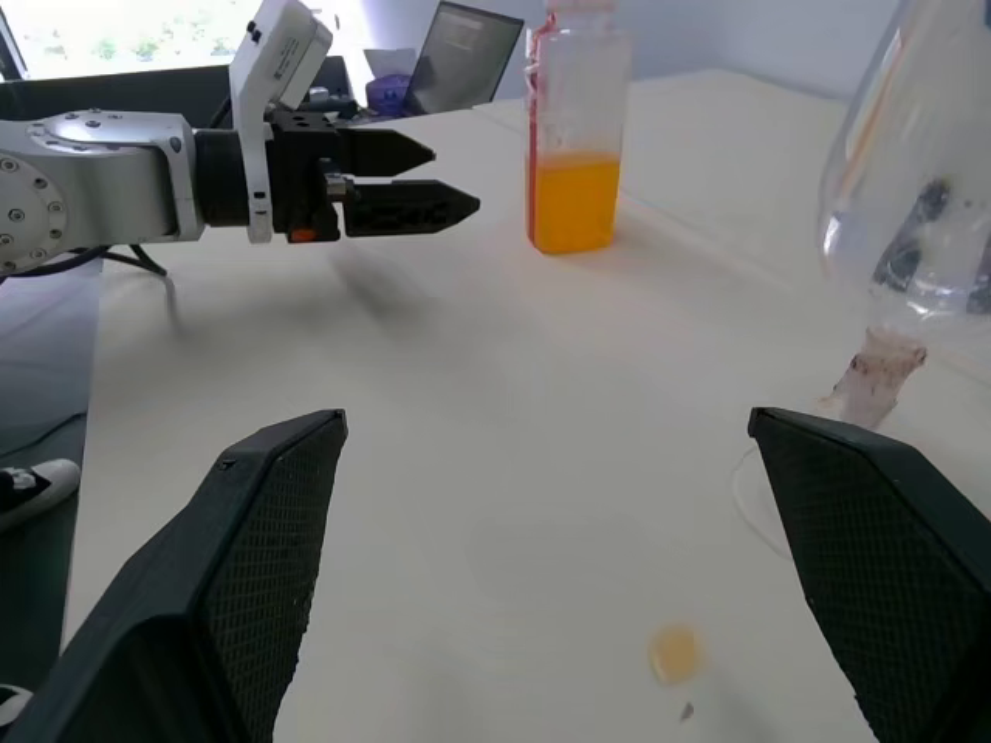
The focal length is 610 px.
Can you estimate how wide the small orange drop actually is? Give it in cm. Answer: 1.6
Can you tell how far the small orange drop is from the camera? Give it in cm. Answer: 18.9
